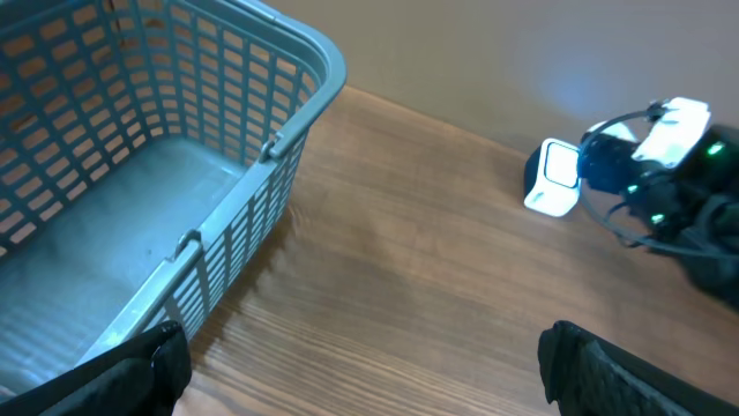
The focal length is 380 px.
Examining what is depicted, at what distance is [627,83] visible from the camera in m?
0.65

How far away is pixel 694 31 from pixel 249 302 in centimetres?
77.1

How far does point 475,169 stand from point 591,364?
70.3 centimetres

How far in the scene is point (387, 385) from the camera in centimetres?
48.7

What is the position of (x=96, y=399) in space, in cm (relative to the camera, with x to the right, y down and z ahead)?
(-4.9, 3.4, 6.5)

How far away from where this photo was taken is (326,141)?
70.0cm

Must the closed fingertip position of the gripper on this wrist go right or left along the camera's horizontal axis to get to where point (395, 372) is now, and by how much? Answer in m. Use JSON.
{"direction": "right", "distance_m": 0.033}

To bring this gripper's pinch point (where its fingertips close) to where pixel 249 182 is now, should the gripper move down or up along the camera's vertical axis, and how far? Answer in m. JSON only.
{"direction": "up", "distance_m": 0.054}

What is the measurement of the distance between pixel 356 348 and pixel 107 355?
46.1 cm

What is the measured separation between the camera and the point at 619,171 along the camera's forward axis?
46.7cm

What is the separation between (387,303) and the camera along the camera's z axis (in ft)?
1.81

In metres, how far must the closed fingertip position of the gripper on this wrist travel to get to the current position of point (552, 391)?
0.05

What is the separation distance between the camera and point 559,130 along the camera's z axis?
29.85 inches

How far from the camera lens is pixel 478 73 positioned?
70.8 centimetres

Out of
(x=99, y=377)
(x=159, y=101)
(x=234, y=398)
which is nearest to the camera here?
(x=99, y=377)

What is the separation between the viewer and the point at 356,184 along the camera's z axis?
26.00 inches

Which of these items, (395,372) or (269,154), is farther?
(395,372)

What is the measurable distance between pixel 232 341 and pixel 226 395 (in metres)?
0.06

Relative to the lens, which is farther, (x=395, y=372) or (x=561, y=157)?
(x=561, y=157)

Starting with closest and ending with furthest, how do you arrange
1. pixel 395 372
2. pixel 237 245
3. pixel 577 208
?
1. pixel 237 245
2. pixel 395 372
3. pixel 577 208

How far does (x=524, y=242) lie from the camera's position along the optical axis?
67.8cm

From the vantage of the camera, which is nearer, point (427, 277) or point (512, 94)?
point (427, 277)

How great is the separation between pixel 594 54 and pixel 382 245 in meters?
0.48

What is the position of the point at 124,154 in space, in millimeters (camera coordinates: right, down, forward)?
(-380, -83, 570)

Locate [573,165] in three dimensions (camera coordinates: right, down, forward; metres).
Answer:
(0.384, -0.081, 0.708)

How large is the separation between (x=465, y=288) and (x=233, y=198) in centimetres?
43.4

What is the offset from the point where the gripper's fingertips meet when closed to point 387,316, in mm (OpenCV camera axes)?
(24, 121, 444)
